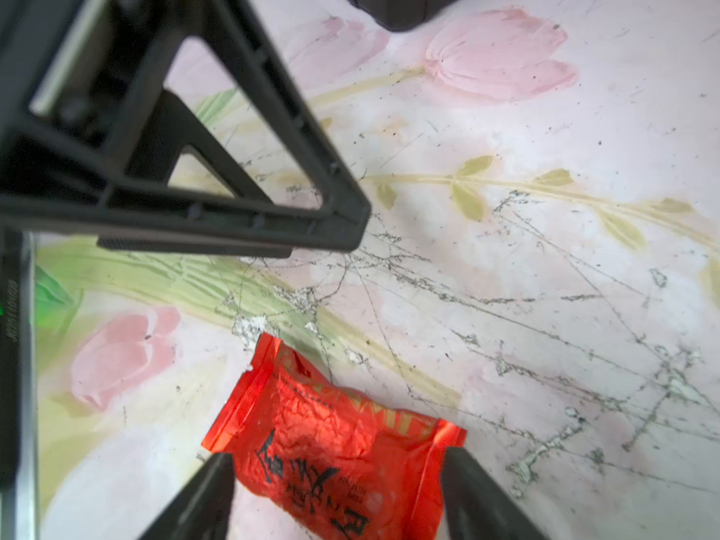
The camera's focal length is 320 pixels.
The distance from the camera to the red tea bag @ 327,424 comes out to 12.0 cm.
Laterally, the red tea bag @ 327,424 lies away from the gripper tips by 0.3 cm left.
